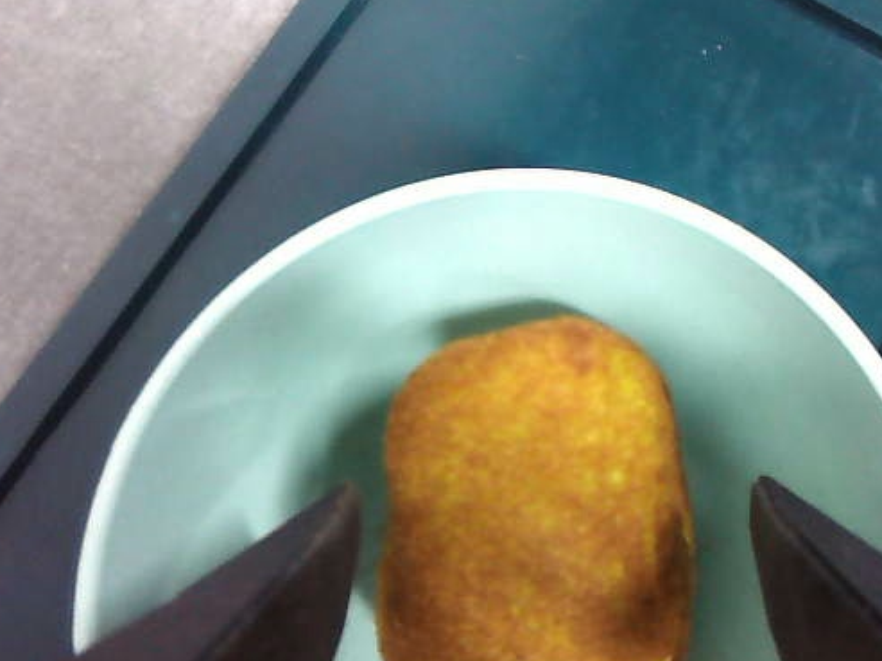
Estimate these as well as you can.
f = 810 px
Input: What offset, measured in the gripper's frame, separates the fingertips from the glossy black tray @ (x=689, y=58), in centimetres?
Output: Travel 3.0 centimetres right, 5.9 centimetres up and 9.6 centimetres forward.
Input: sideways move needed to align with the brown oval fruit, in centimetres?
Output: From here, 0.4 centimetres left.
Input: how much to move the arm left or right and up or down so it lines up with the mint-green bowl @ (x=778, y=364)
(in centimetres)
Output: Approximately 3.5 centimetres right and 1.6 centimetres up.
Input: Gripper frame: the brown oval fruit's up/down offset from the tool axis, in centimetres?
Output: Jog 0.5 centimetres down.
